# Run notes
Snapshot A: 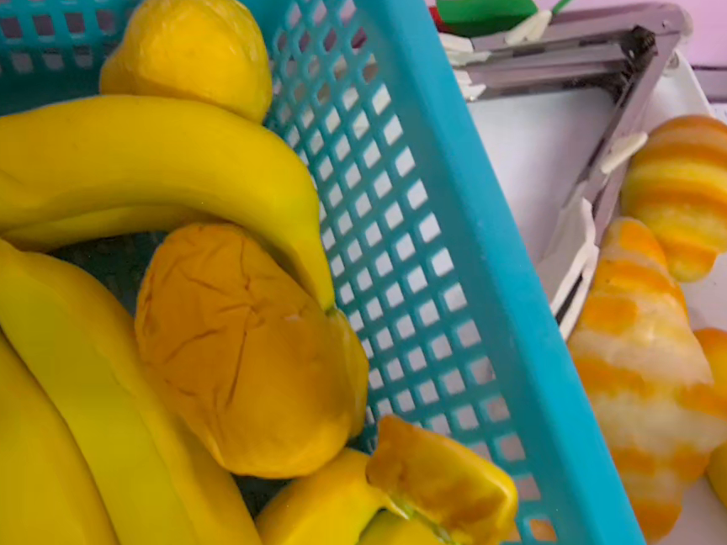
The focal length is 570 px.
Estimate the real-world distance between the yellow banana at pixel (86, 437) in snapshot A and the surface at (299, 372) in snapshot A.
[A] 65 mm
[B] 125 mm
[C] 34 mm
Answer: [A] 65 mm
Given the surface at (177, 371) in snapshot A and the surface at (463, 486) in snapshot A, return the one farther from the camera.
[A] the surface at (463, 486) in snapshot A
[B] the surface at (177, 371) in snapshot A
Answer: [B] the surface at (177, 371) in snapshot A
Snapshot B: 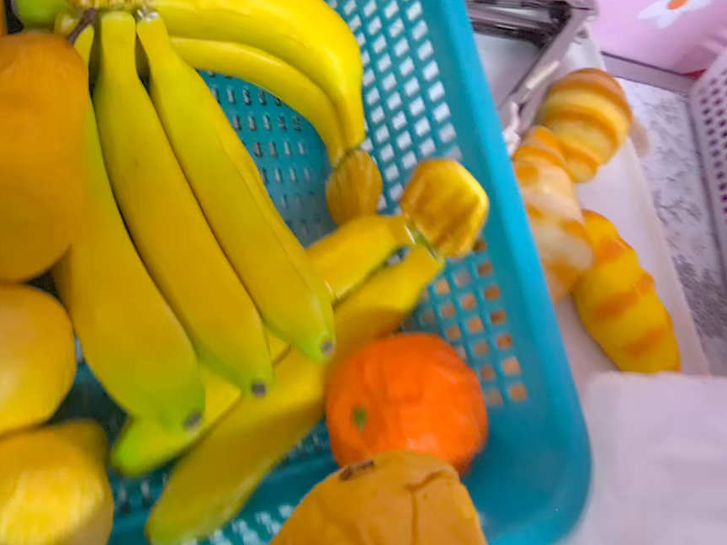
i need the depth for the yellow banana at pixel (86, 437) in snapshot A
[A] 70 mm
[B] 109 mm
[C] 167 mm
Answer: [C] 167 mm
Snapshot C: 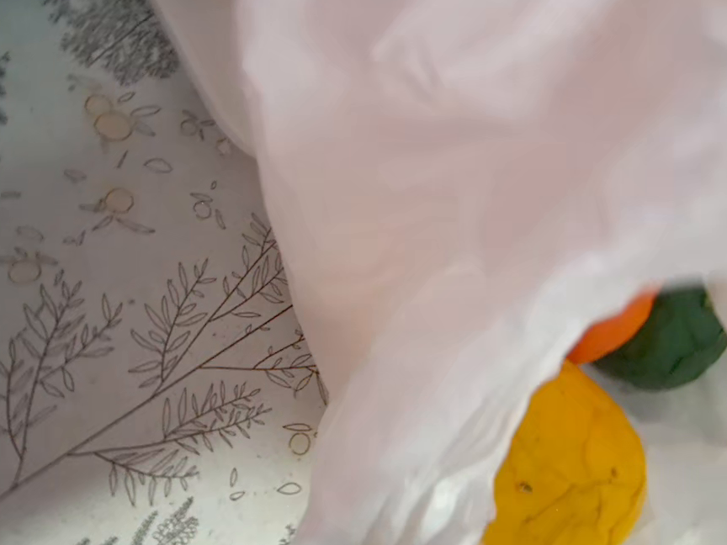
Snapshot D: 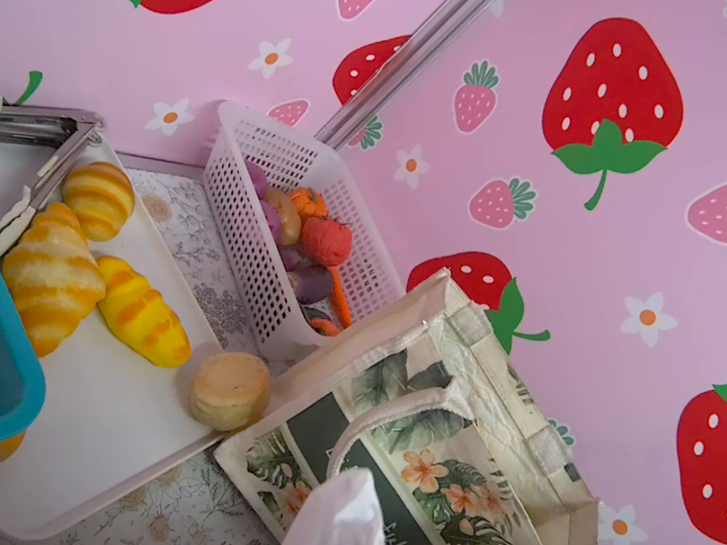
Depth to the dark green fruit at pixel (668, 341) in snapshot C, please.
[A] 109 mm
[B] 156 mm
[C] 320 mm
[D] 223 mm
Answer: [D] 223 mm
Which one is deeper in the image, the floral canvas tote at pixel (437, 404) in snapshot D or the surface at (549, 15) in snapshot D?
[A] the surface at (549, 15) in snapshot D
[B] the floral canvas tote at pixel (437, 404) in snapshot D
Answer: [A] the surface at (549, 15) in snapshot D
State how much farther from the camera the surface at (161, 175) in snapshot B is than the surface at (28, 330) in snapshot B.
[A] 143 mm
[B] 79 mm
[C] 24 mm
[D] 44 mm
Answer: [D] 44 mm
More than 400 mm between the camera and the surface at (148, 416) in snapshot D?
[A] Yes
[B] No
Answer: [A] Yes
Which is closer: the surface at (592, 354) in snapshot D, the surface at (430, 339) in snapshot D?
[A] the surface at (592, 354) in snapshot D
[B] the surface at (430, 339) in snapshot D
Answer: [B] the surface at (430, 339) in snapshot D
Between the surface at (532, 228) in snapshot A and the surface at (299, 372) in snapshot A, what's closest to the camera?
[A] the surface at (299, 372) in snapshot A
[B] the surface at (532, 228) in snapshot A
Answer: [A] the surface at (299, 372) in snapshot A
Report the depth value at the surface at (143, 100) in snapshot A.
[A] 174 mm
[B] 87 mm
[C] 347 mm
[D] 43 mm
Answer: [A] 174 mm
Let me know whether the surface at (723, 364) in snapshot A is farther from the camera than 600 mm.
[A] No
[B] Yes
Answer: [A] No
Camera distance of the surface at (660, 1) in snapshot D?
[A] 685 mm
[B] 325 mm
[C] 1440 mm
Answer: [A] 685 mm
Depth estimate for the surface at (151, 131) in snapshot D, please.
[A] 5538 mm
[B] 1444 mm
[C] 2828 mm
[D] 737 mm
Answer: [D] 737 mm
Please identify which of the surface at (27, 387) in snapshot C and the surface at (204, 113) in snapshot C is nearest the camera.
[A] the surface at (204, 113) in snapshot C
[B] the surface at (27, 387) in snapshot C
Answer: [B] the surface at (27, 387) in snapshot C
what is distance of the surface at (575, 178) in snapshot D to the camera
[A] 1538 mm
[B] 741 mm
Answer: [B] 741 mm
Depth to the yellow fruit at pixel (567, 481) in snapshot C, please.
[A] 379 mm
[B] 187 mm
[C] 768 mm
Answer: [B] 187 mm
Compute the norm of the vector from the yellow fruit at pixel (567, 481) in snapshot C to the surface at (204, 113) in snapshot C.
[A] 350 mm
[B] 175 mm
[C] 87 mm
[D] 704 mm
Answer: [B] 175 mm
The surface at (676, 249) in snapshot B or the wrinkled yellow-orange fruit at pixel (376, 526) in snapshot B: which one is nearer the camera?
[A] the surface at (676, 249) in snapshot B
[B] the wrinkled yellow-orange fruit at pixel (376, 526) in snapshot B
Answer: [B] the wrinkled yellow-orange fruit at pixel (376, 526) in snapshot B
